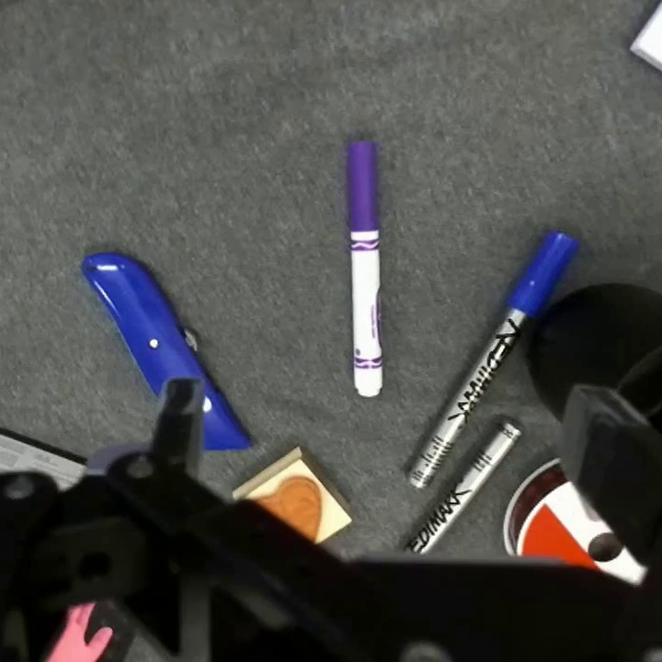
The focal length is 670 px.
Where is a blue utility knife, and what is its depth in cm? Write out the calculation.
Position in the image: (127, 288)
Edges: (139, 368), (187, 340)
Size in pixels = √((187 − 139)² + (368 − 340)²) = 56 px
Actual size ≈ 3.1 cm
Distance = focal length × actual size / size in pixels = 670 × 3.1 / 56 = 37.1 cm
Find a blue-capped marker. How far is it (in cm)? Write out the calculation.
Position in the image: (555, 251)
Edges: (417, 488), (565, 234)
Size in pixels = √((565 − 417)² + (488 − 234)²) = 294 px
Actual size ≈ 16.3 cm
Distance = focal length × actual size / size in pixels = 670 × 16.3 / 294 = 37.1 cm
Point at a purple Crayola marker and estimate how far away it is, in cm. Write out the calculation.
Position in the image: (363, 150)
Edges: (361, 141), (367, 396)
Size in pixels = √((367 − 361)² + (396 − 141)²) = 255 px
Actual size ≈ 13.8 cm
Distance = focal length × actual size / size in pixels = 670 × 13.8 / 255 = 36.3 cm
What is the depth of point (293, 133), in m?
0.35
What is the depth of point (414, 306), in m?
0.38
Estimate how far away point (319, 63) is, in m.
0.34
